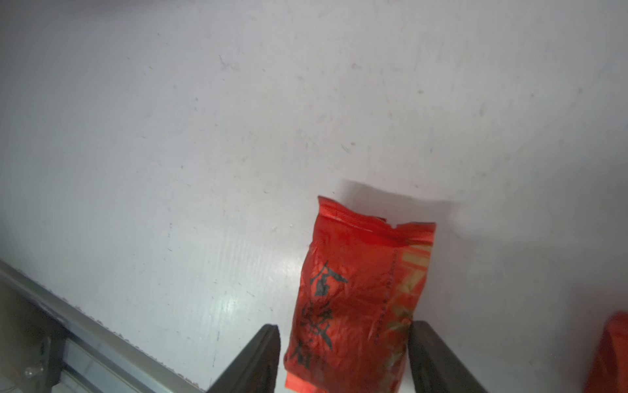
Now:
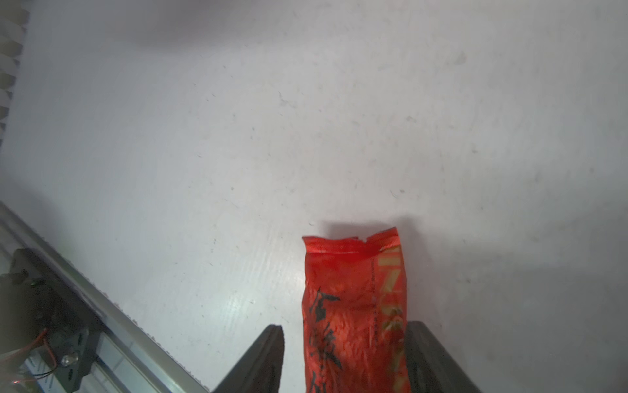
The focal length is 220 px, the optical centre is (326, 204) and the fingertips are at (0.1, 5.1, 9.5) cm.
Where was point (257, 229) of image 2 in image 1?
[212, 205]
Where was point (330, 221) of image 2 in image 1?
[285, 186]
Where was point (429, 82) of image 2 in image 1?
[371, 23]
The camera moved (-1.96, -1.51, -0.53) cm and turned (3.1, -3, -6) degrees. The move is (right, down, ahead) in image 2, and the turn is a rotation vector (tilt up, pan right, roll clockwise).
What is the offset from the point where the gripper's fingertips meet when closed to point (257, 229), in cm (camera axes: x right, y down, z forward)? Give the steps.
Same point in image 1: (212, 205)
Lens distortion: small
With the camera's turn undone = (212, 205) rotated by (-3.1, 3, 6) degrees = (226, 206)
Parallax in x = 226 - 257 = -31 px
Pixels from centre = 226 - 326 = -100 px
Depth = (focal length × move right - pixels from centre × move ahead) / parallax = (220 × (-1.96) - (-100) × (-0.53)) / (-31) = (-431.2 - 53) / (-31) = -484.2 / (-31) = 15.6 cm
Right of the camera = (x - centre x) × depth / focal length = (257 - 326) × 15.6 / 220 = -4.9 cm
Down from the camera = (y - centre y) × depth / focal length = (229 - 204) × 15.6 / 220 = 1.8 cm
Offset = (right, down, depth) - fingertips = (-4.9, 1.8, 15.6) - (0.1, 5.1, 9.5) = (-5.0, -3.3, 6.1) cm
Would closing now pinch that exact spot? no
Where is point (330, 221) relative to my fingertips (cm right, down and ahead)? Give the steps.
Same point in image 1: (285, 186)
Lens distortion: small
With the camera's turn undone = (285, 186) rotated by (-3.1, 3, 6) degrees = (298, 194)
Parallax in x = 298 - 330 = -32 px
Pixels from centre = 298 - 326 = -28 px
Depth = (focal length × move right - pixels from centre × move ahead) / parallax = (220 × (-1.96) - (-28) × (-0.53)) / (-32) = (-431.2 - 14.84) / (-32) = -446.04 / (-32) = 13.9 cm
Right of the camera = (x - centre x) × depth / focal length = (330 - 326) × 13.9 / 220 = 0.3 cm
Down from the camera = (y - centre y) × depth / focal length = (221 - 204) × 13.9 / 220 = 1.1 cm
Offset = (right, down, depth) - fingertips = (0.3, 1.1, 13.9) - (0.1, 5.1, 9.5) = (0.2, -4.0, 4.4) cm
Would closing now pinch that exact spot? no
